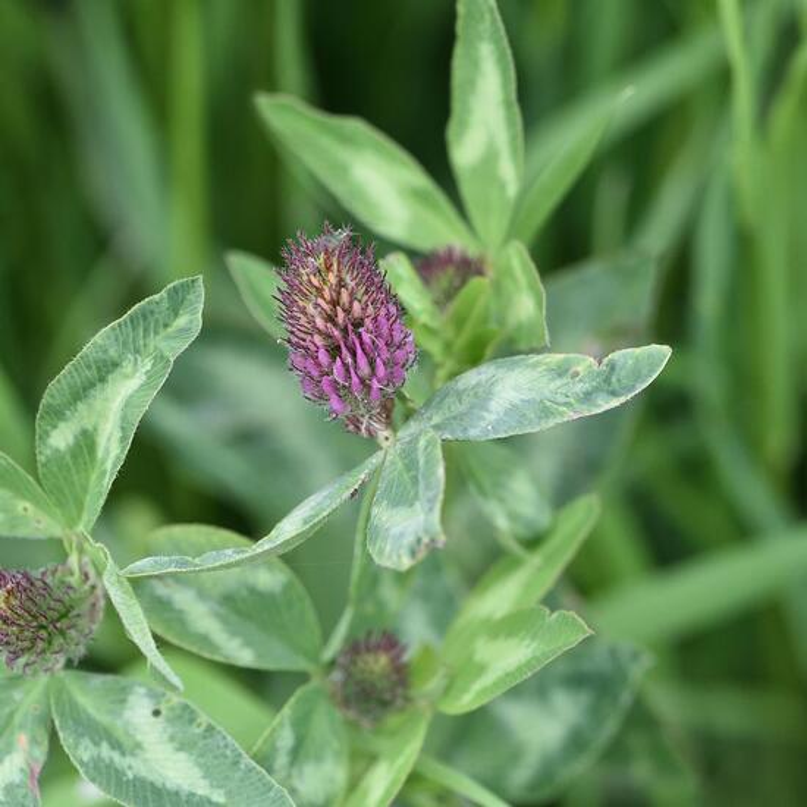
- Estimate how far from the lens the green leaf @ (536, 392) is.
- 25.9 centimetres
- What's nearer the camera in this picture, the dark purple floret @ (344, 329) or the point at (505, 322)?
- the dark purple floret @ (344, 329)
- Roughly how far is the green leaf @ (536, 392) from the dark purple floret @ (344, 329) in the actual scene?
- 2.7 centimetres
